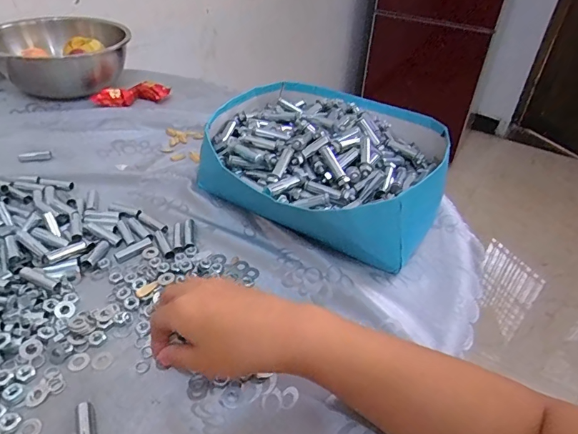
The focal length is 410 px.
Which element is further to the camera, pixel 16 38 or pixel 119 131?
pixel 16 38

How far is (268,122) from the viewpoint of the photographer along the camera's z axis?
0.543 m

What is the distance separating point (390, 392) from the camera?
29.0cm

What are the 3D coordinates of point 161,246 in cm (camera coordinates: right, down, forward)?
(-13.8, 3.1, 45.2)

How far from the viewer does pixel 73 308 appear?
1.274ft

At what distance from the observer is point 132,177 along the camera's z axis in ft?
1.793

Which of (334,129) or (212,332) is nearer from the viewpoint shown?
(212,332)

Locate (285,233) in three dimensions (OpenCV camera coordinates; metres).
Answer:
(-0.004, 0.018, 0.474)

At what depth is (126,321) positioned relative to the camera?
0.381m

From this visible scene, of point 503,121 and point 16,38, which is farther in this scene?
point 503,121

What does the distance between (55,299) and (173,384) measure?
0.478 feet

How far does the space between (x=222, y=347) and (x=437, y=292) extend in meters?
0.247

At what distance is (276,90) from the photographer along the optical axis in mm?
603

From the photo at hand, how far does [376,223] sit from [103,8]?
34.52 inches

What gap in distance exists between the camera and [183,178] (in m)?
0.551

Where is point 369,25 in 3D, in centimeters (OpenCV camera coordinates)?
(36.9, -88.1, 187.1)

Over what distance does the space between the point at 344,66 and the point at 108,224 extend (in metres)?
1.701

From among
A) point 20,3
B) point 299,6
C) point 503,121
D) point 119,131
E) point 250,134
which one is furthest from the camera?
point 503,121

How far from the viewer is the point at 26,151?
23.15 inches

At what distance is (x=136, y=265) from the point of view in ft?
1.416

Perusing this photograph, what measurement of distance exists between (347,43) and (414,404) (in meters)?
1.832

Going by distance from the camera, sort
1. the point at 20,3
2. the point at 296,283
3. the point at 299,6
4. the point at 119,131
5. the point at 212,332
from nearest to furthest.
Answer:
the point at 212,332 → the point at 296,283 → the point at 119,131 → the point at 20,3 → the point at 299,6

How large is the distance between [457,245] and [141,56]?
0.943 m
